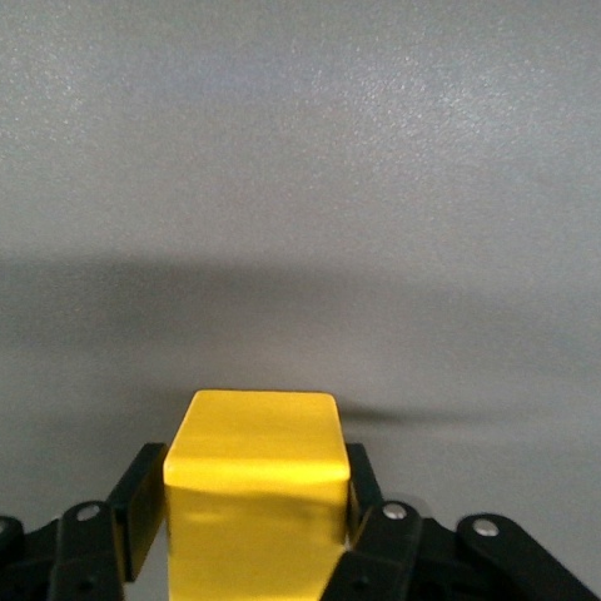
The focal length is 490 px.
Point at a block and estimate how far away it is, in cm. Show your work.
Position in the image: (256, 482)
Edge pixels: (165, 495), (349, 495)
Apparent span = 349 - 165 = 184 px
Actual span: about 4.9 cm
Depth = focal length * actual span / apparent span = 490 * 4.9 / 184 = 13.0 cm
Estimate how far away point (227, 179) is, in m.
0.159
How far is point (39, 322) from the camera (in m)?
0.169
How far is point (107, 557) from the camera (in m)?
0.092
